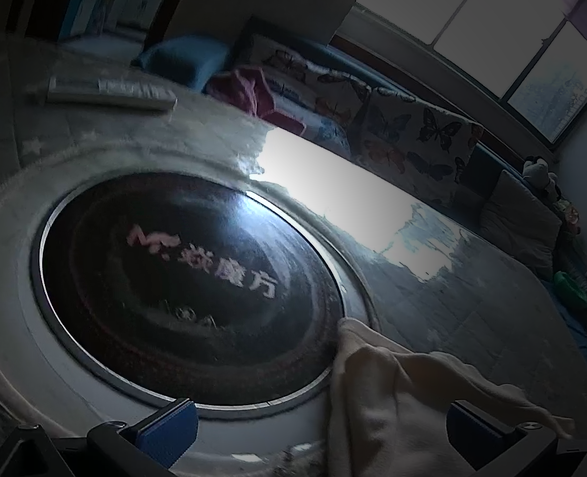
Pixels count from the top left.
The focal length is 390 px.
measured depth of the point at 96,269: 22.1 cm
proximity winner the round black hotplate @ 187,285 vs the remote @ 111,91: the round black hotplate
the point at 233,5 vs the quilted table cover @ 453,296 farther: the point at 233,5
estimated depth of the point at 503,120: 253.9 cm
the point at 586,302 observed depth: 171.8 cm
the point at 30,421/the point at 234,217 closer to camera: the point at 30,421
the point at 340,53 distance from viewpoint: 181.9 cm
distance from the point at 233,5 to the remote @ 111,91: 157.4 cm
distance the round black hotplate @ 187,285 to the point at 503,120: 295.8 cm
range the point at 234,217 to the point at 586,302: 220.3 cm
